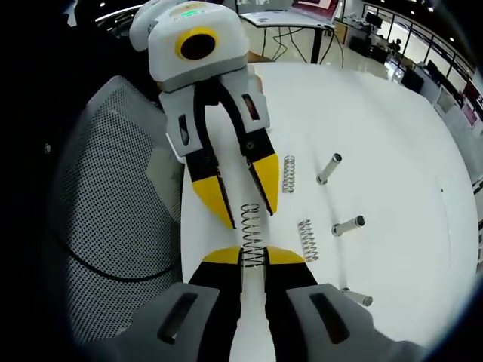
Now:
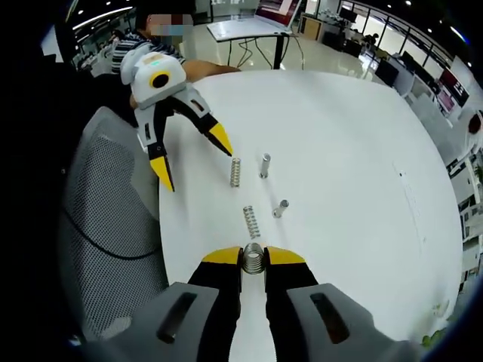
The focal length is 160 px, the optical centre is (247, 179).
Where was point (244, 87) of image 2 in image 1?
[288, 77]
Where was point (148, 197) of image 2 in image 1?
[169, 195]
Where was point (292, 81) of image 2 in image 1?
[337, 77]
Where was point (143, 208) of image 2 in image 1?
[161, 209]
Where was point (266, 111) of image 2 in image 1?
[317, 105]
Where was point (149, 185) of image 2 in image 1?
[170, 180]
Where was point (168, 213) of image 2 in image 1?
[195, 220]
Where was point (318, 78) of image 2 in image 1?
[362, 79]
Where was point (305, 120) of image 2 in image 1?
[358, 120]
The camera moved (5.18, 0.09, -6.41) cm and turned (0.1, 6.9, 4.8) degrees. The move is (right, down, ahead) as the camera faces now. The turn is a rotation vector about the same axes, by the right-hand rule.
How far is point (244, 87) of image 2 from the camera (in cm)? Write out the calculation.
Same point in image 1: (288, 77)
Lens distortion: too large to triangulate
Depth ~ 41.9 cm
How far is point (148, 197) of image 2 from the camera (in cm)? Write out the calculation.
Same point in image 1: (169, 195)
Lens distortion: too large to triangulate
Depth ~ 26.6 cm
